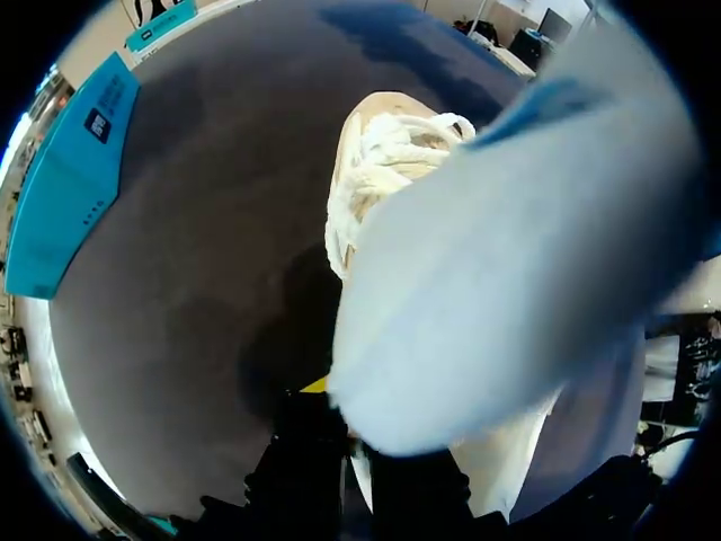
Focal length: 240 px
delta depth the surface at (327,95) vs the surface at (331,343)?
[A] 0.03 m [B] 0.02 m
[A]
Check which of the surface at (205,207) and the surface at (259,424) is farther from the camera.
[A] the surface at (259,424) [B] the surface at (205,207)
[B]
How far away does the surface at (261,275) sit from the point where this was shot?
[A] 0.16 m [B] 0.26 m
[A]
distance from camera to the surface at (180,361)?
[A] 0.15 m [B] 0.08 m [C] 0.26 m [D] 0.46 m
[A]
